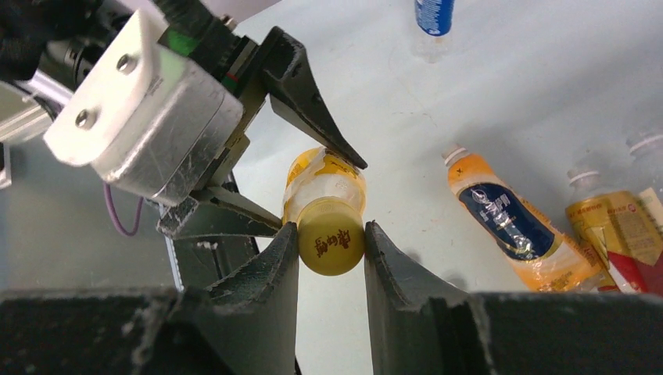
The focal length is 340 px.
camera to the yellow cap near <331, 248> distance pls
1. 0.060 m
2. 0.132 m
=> 2
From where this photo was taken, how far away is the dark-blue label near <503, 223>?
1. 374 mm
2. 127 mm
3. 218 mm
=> 1
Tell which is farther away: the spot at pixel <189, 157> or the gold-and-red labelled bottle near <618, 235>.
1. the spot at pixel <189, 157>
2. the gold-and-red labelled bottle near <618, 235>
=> 2
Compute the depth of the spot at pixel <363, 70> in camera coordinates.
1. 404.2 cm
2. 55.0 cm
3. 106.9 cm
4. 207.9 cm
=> 2
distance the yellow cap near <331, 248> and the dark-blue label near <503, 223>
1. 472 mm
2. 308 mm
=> 2
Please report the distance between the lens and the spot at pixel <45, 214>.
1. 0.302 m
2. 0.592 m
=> 2
